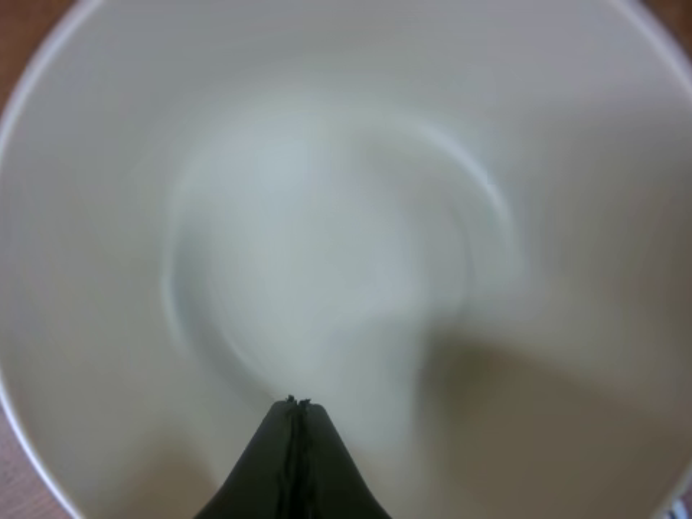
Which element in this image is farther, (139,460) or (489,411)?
(489,411)

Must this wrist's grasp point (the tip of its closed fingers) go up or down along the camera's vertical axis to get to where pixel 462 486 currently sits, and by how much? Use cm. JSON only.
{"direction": "down", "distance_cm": 3.3}

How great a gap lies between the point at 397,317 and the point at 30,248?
4.65 inches

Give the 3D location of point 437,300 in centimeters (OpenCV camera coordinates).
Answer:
(3.2, 1.5, 17.1)

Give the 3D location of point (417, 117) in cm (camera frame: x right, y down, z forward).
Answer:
(2.4, -4.9, 16.3)

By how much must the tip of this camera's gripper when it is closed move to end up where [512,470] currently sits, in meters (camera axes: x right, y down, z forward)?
(0.056, 0.025, 0.040)

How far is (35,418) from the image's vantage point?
0.353 feet

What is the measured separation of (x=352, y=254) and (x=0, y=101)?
19.2 centimetres

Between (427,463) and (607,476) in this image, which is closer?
(607,476)

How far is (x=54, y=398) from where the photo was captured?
114 millimetres

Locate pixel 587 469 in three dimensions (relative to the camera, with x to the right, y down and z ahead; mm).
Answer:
(61, 53, 124)

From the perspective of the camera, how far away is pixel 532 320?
0.504 feet

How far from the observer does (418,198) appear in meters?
0.173

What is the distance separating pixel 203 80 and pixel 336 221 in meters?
0.067

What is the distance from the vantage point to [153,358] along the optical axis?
0.475ft

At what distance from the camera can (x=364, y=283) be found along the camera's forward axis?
0.174 meters

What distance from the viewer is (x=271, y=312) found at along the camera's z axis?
0.558 ft

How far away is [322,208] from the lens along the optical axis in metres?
0.175

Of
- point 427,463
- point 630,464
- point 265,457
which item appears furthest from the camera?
point 427,463

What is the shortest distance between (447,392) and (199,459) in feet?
0.274

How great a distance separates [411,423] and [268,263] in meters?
0.075

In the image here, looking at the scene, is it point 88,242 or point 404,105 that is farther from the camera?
point 404,105

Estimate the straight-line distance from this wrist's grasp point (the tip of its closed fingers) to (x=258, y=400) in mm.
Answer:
74

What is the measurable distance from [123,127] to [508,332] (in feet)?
0.451

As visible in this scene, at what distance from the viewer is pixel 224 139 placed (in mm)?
160

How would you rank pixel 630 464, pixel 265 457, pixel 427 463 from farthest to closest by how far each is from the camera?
pixel 427 463 > pixel 630 464 > pixel 265 457

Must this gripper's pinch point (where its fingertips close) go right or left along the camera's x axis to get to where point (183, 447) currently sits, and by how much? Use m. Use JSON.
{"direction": "left", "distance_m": 0.040}
